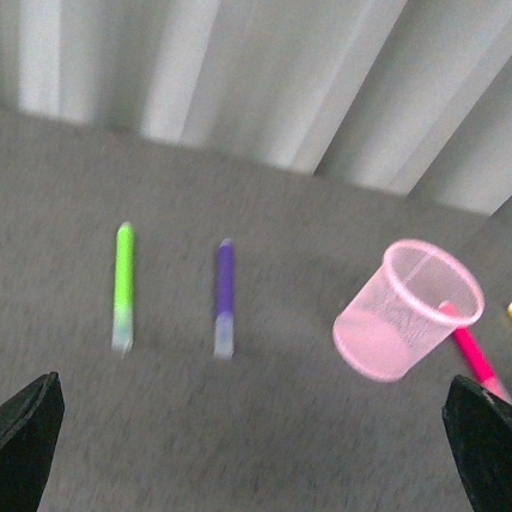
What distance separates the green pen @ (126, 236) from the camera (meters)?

0.444

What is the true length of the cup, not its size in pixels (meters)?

0.131

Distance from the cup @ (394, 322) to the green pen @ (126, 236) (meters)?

0.246

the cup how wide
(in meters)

0.073

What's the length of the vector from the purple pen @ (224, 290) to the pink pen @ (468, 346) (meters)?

0.266

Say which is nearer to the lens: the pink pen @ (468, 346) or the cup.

cup

